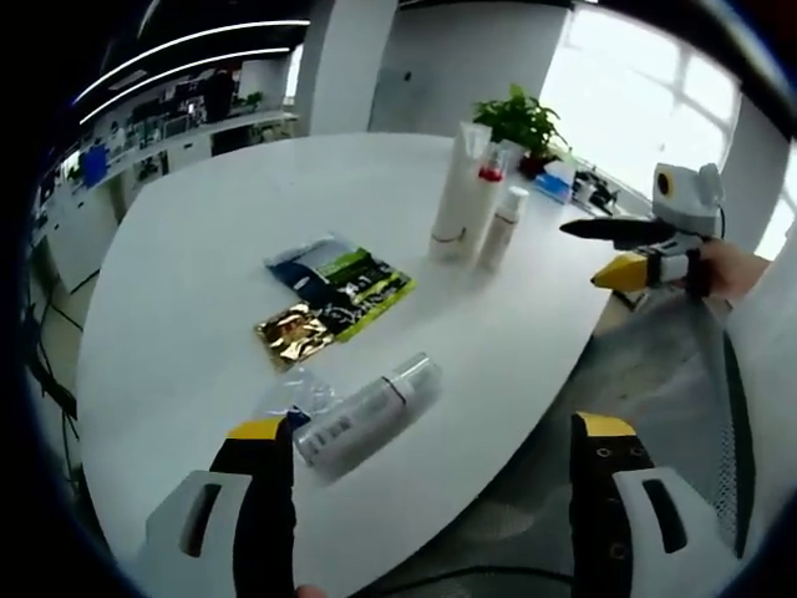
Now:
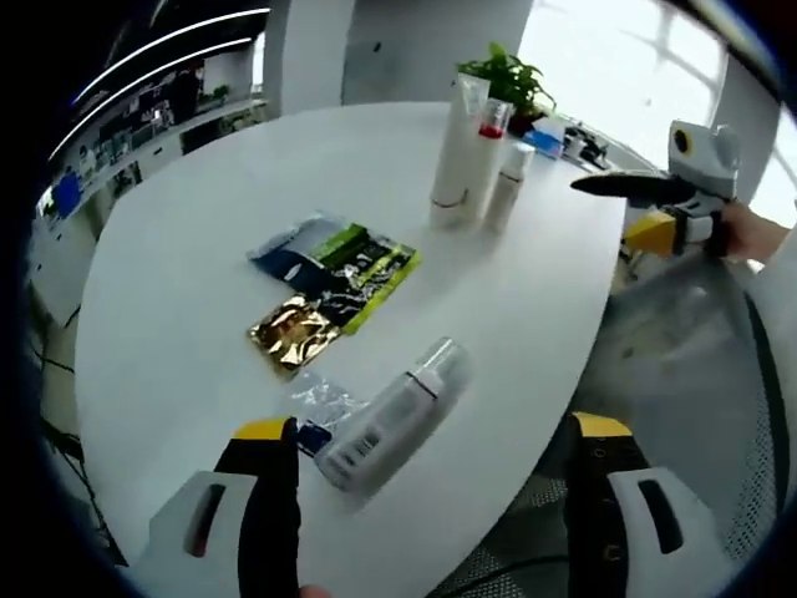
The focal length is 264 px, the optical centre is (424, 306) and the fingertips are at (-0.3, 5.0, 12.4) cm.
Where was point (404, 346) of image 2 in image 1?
[386, 357]
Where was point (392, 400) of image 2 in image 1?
[369, 400]
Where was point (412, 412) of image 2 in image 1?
[383, 410]
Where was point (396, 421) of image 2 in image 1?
[368, 415]
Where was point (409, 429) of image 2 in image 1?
[379, 423]
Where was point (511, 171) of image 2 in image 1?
[506, 213]
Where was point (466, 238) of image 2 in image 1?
[461, 272]
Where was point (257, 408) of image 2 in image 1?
[252, 392]
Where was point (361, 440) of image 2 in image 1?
[335, 426]
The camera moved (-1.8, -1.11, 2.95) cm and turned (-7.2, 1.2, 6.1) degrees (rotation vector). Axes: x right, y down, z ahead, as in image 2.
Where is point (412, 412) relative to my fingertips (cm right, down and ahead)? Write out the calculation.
Same point in image 1: (383, 410)
Lens distortion: small
Without the rotation = (383, 410) rotated by (7.2, -1.2, -6.1) degrees = (388, 377)
Disparity in y = 377 - 412 = -35 px
Pixels from centre = 377 - 306 = 71 px
Depth = (focal length × move down - pixels from centre × move ahead) / disparity = (264 × (-1.11) - 71 × 2.95) / (-35) = (-293.04 - 209.45) / (-35) = -502.49 / (-35) = 14.4 cm
Right of the camera ≈ -0.7 cm
Down from the camera ≈ 6.1 cm
Offset = (right, down, depth) - fingertips = (-0.7, 6.1, 14.4) - (-0.3, 5.0, 12.4) = (-0.4, 1.1, 2.0) cm
Would the fingertips close on that exact spot? no
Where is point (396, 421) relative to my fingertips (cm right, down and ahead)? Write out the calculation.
Same point in image 1: (368, 415)
Lens distortion: small
Without the rotation = (368, 415) rotated by (7.2, -1.2, -6.1) degrees = (375, 384)
Disparity in y = 384 - 421 = -37 px
Pixels from centre = 384 - 306 = 78 px
Depth = (focal length × move down - pixels from centre × move ahead) / disparity = (264 × (-1.11) - 78 × 2.95) / (-37) = (-293.04 - 230.1) / (-37) = -523.14 / (-37) = 14.1 cm
Right of the camera ≈ -1.6 cm
Down from the camera ≈ 6.6 cm
Offset = (right, down, depth) - fingertips = (-1.6, 6.6, 14.1) - (-0.3, 5.0, 12.4) = (-1.3, 1.6, 1.7) cm
Would the fingertips close on that exact spot? no
